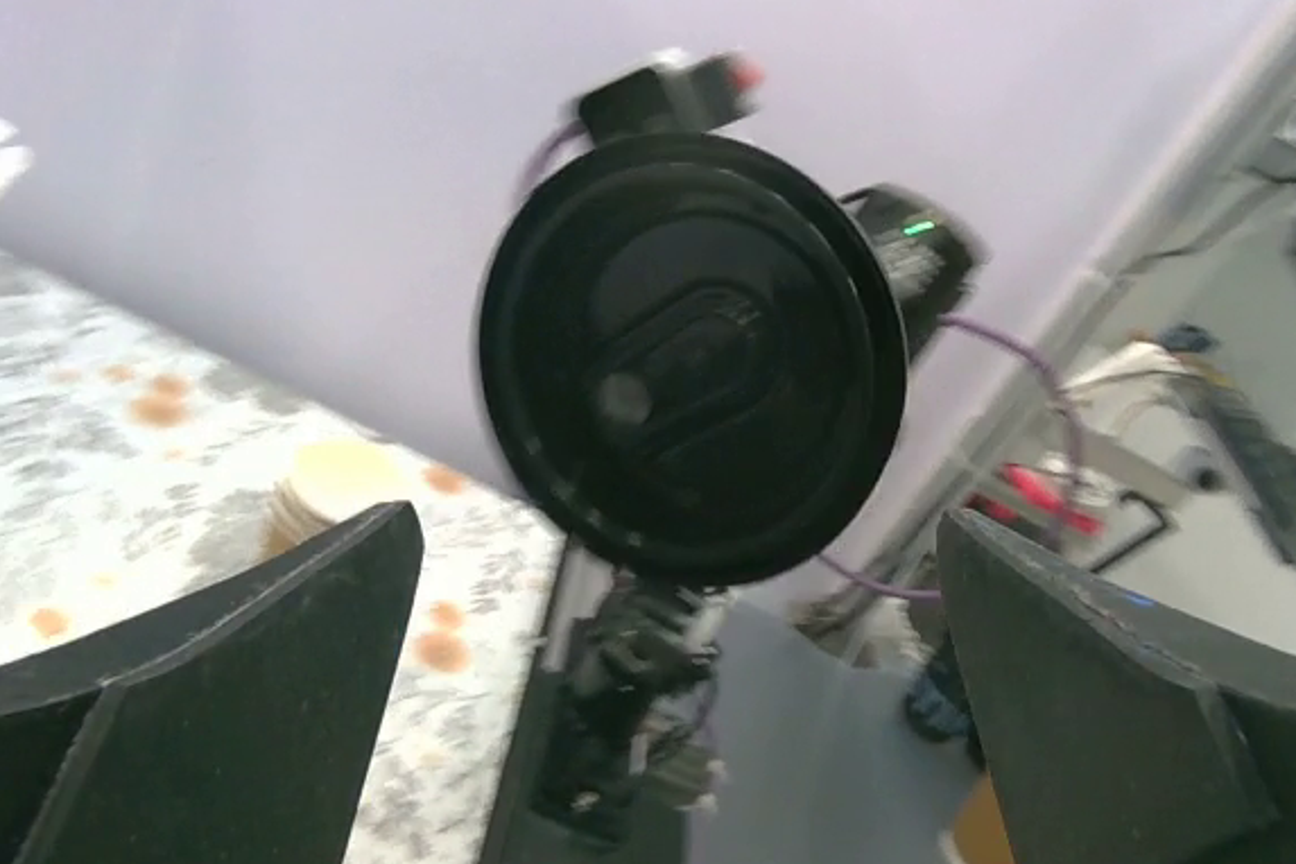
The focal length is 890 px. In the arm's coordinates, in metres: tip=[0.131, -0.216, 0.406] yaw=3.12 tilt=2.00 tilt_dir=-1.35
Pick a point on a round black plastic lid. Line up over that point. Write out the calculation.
Round black plastic lid: at (693, 358)
Spot straight below the gripper: below the image
Offset right in the image ≈ -0.005 m
Offset up in the image ≈ 0.035 m
Image right, in the arm's axes = (cos(yaw), sin(yaw)) = (cos(3.12), sin(3.12)) = (-1.000, 0.022)
Image up, in the arm's axes = (-sin(yaw), cos(yaw)) = (-0.022, -1.000)
Move = offset right · image right + offset up · image up = -0.005 · (-1.000, 0.022) + 0.035 · (-0.022, -1.000) = (0.004, -0.035) m
New position = tip + move = (0.131, -0.216) + (0.004, -0.035) = (0.135, -0.251) m
Length of the move = √(0.004² + (-0.035)²) = 0.035 m
Already lined up (within 0.02 m)? 0.035 ≥ 0.02, so no
